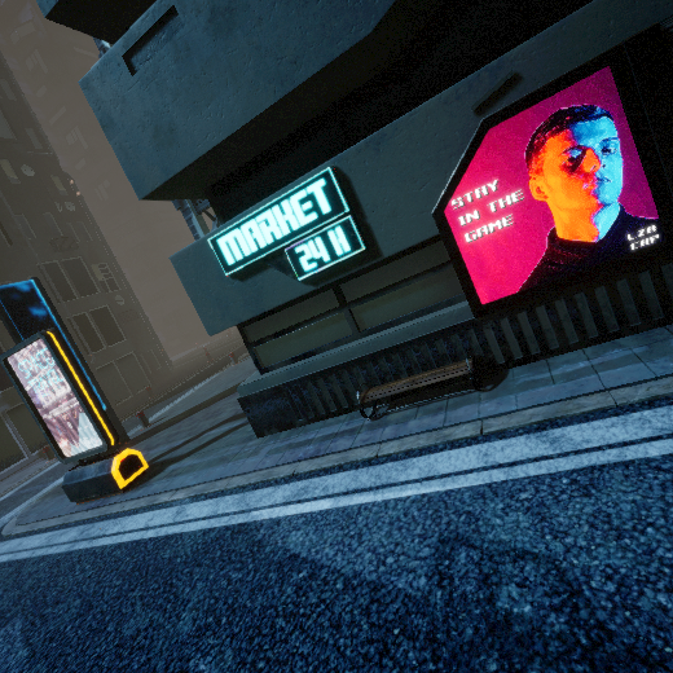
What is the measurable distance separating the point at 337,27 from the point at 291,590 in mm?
6076

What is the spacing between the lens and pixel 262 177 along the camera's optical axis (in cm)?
730

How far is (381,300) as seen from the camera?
20.6ft

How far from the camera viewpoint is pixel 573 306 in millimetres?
5106

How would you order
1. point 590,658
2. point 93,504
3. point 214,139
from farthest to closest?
point 93,504 > point 214,139 > point 590,658

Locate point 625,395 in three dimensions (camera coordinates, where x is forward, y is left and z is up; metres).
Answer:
(4.01, -2.72, -0.55)

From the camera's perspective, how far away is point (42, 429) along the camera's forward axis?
832 centimetres

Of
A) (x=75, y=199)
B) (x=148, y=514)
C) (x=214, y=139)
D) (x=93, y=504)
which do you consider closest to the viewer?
(x=214, y=139)

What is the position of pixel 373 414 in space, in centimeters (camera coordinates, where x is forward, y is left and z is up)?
(605, -53, -113)

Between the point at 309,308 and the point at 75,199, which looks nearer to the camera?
the point at 309,308

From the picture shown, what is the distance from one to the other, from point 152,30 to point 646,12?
6007 mm

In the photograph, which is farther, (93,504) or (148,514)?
(93,504)

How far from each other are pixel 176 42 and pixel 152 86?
2.35ft

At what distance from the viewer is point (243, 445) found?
7352 mm

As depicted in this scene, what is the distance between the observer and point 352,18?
4.91 metres

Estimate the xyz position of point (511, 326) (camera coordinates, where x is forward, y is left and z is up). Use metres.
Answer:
(5.41, -2.25, 0.13)

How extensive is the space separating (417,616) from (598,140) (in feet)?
16.1

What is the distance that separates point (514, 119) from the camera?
15.5 ft

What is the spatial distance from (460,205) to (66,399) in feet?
37.3

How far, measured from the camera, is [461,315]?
562cm

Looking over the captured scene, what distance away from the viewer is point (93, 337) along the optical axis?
21953 millimetres

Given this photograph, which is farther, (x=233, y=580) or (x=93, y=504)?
(x=93, y=504)

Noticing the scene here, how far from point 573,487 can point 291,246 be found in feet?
14.5
